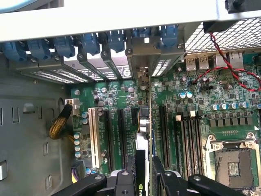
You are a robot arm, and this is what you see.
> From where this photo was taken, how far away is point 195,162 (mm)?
230
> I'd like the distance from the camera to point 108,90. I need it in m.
0.242
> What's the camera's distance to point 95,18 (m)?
0.091
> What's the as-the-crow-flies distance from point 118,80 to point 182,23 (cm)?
15.9
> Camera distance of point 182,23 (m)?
0.090
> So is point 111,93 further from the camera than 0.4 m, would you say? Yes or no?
No
